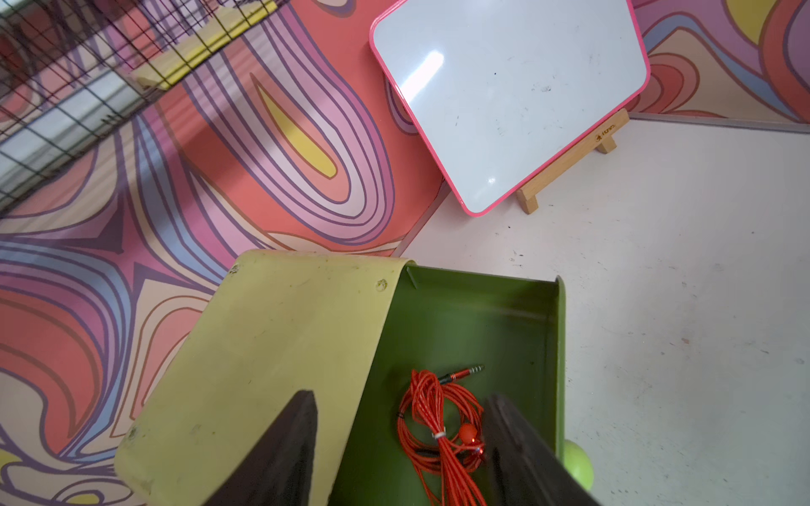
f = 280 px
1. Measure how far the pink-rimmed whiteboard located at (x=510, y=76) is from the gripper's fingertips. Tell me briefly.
About 42.4 centimetres from the pink-rimmed whiteboard.
